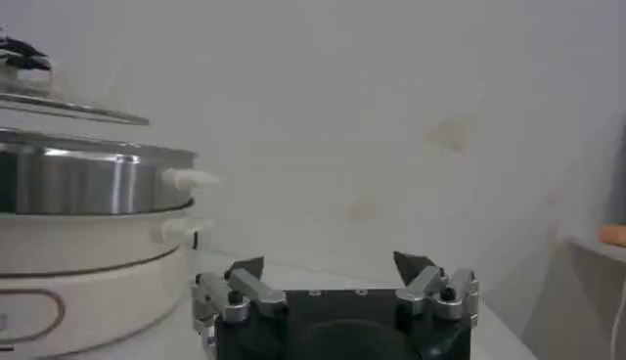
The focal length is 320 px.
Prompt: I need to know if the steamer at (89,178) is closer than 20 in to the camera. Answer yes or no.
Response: yes

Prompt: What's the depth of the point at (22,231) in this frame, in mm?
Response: ~292 mm

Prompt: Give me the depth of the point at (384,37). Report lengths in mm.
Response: ~621 mm

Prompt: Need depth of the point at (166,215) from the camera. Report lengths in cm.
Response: ~37.1 cm

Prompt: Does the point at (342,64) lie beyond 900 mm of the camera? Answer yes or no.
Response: no

